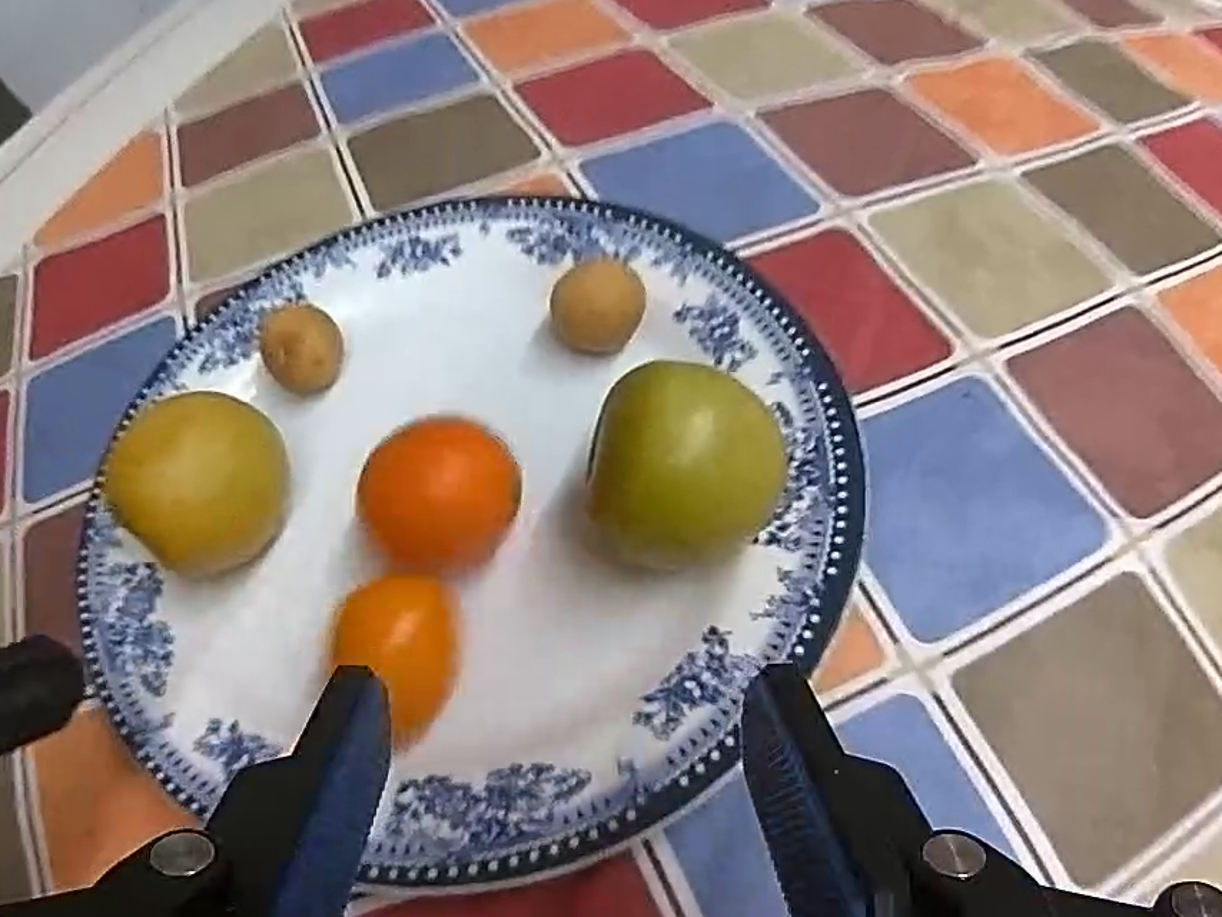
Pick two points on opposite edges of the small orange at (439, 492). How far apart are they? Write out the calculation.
True size ≈ 3.9 cm
Endpoints: (357, 481), (519, 503)
Size in pixels = √((519 - 357)² + (503 - 481)²) = 163 px
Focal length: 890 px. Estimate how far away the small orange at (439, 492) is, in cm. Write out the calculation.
Depth = focal length × true size / size in pixels = 890 × 3.9 / 163 = 21.3 cm
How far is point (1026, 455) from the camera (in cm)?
22.8
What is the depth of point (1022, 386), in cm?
24.2
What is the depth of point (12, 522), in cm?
25.8
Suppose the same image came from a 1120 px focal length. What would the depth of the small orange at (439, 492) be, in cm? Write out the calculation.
Depth = focal length × true size / size in pixels = 1120 × 3.9 / 163 = 26.8 cm
